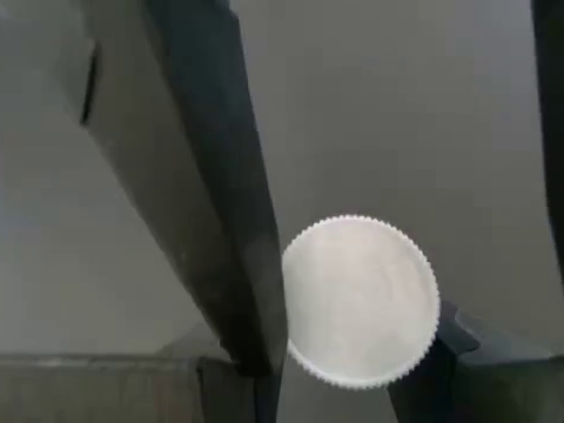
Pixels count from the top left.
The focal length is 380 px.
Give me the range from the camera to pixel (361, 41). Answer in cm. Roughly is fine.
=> 26 cm
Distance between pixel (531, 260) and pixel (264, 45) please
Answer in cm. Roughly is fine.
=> 22 cm
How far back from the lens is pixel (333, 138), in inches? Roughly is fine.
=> 9 in
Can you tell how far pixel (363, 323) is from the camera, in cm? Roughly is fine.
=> 7 cm
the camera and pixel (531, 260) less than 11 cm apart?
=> no
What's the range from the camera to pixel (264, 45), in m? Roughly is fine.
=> 0.27 m
